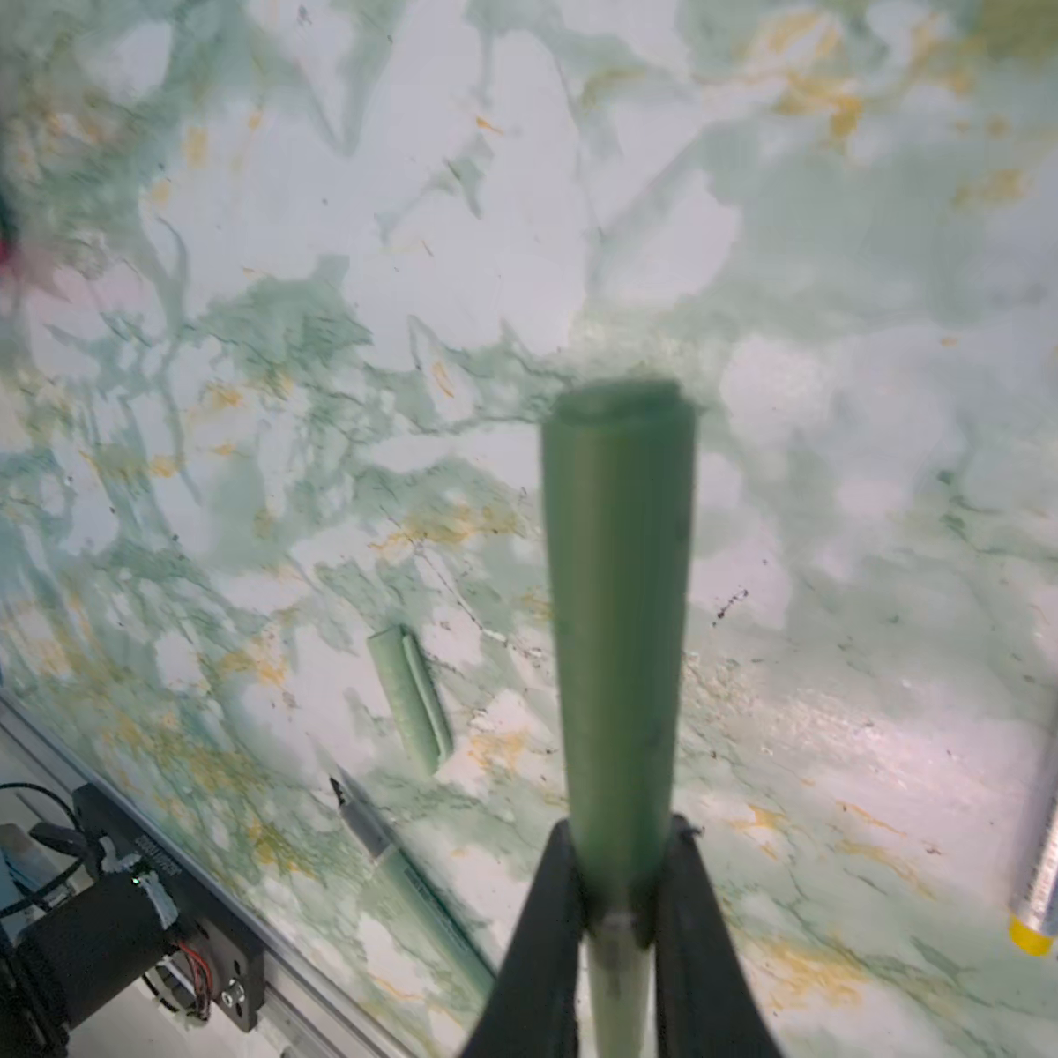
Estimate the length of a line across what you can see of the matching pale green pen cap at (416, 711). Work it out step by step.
Actual size ~ 5.4 cm
Edge pixels: (387, 629), (437, 767)
Apparent size = sqrt((437 - 387)**2 + (767 - 629)**2) = 147 px
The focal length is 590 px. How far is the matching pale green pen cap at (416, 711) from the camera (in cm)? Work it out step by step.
Distance from the camera = focal length * actual size / apparent size = 590 * 5.4 / 147 = 21.7 cm
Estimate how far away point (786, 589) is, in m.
0.159
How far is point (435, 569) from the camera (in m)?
0.219
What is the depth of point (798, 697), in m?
0.163
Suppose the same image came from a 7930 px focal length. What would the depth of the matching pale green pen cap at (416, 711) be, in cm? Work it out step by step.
Distance from the camera = focal length * actual size / apparent size = 7930 * 5.4 / 147 = 291.3 cm
